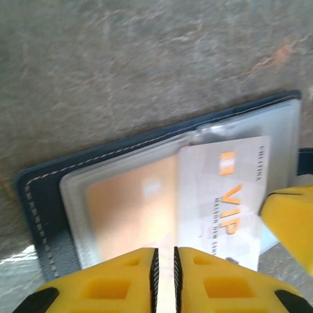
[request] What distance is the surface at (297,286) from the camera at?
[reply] I'd estimate 25.5 cm.
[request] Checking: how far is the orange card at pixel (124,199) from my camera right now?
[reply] Approximately 10.9 cm.
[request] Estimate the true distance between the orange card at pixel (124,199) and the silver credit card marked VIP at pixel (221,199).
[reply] Estimated: 5.2 cm.
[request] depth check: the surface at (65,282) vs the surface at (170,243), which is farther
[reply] The surface at (170,243), I'd say.
